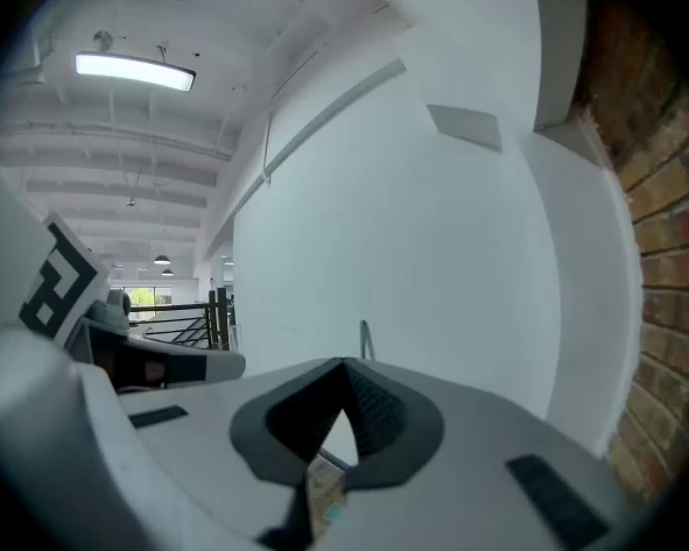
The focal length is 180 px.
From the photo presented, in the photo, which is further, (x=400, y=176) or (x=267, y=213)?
(x=267, y=213)

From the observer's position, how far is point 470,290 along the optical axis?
429mm

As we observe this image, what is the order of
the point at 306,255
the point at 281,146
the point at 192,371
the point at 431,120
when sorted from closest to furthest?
the point at 192,371
the point at 431,120
the point at 306,255
the point at 281,146

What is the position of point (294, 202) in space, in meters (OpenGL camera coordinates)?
(-0.311, 0.452, -1.014)

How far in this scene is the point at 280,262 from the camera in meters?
1.109

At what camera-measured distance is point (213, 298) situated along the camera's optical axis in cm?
289.8

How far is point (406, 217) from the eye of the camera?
1.826 ft

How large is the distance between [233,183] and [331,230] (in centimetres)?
218.4

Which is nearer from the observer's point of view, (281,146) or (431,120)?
(431,120)

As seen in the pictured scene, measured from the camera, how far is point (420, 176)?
1.688ft

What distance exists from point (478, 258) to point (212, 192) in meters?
4.836

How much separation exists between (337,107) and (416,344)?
3.977ft

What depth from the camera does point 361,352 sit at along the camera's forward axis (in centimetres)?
65.3

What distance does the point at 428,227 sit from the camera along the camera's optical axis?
1.668 ft

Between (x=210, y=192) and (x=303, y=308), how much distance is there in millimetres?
4436

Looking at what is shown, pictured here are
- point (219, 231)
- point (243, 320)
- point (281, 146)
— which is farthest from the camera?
point (219, 231)

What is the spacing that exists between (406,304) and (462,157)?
0.505 m

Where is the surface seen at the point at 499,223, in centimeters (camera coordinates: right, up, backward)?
(41.7, 13.7, -37.1)

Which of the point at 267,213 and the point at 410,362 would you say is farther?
the point at 267,213

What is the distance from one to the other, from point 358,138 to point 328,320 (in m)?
0.868

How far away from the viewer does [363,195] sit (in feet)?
2.207

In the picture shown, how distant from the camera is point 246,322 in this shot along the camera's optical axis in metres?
1.580

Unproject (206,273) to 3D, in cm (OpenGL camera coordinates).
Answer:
(-378.9, 3.1, -415.0)
